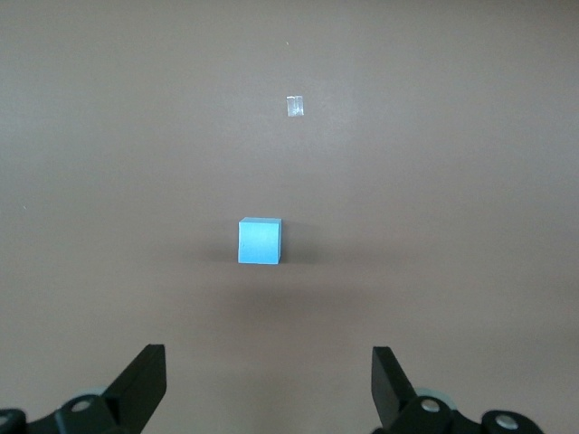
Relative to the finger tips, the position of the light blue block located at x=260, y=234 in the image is higher.
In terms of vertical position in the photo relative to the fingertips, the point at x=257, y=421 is further down.
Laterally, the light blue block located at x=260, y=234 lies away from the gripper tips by 4 cm left.
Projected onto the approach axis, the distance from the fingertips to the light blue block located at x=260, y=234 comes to 35 cm.
